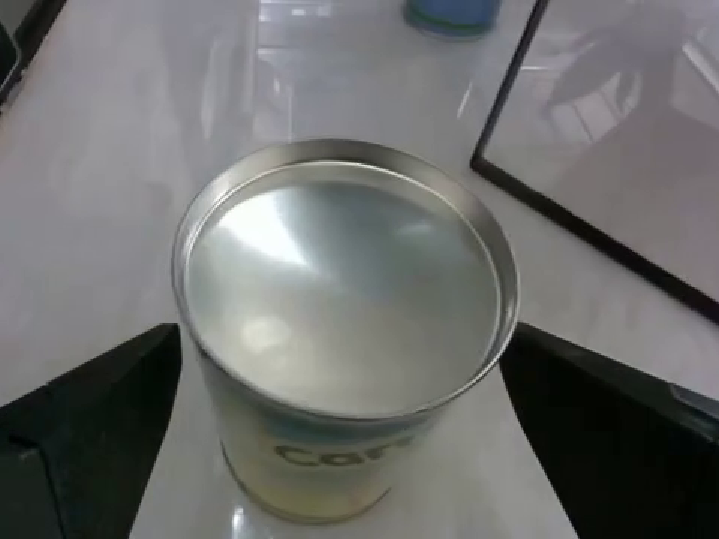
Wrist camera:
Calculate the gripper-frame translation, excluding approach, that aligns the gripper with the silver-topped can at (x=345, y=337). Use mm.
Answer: left: 2mm; up: 8mm
